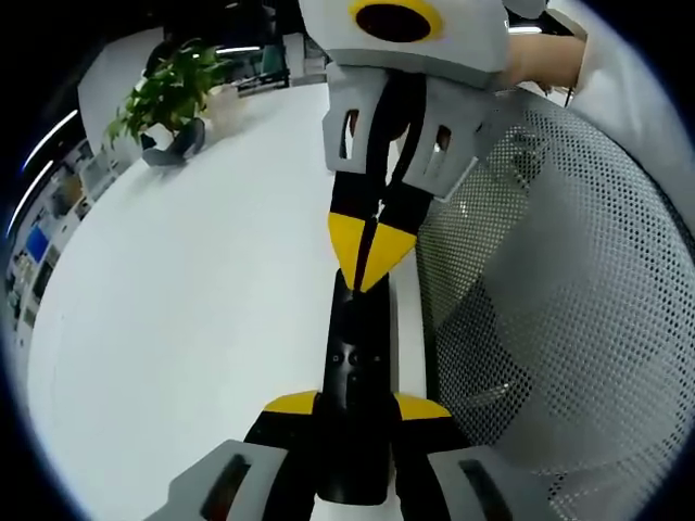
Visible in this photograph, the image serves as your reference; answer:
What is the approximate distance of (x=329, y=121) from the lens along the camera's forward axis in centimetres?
9.6

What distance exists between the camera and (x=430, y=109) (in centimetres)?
7.9

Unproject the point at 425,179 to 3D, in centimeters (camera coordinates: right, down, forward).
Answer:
(3.1, -4.7, 9.8)

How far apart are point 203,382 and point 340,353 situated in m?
0.105

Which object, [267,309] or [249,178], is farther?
[249,178]

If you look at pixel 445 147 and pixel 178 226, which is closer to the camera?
pixel 445 147

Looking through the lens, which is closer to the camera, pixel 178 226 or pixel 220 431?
pixel 220 431

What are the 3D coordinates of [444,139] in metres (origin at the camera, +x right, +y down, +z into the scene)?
(0.040, -0.066, 0.089)

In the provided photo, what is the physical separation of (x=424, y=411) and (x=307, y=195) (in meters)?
0.230

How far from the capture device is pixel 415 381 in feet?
0.417

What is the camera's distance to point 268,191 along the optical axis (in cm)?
24.8

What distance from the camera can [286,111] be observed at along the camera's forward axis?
1.690 feet

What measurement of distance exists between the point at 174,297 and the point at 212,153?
0.375m

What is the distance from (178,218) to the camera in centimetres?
23.1

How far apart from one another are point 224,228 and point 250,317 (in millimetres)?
121

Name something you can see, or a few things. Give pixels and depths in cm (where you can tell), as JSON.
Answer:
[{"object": "potted plant", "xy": [165, 92]}, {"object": "black remote control", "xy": [356, 350], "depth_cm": 12.3}, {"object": "white table", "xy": [184, 281], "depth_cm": 17.3}]

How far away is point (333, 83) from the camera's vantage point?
8.2 centimetres

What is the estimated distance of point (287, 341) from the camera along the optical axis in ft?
0.476
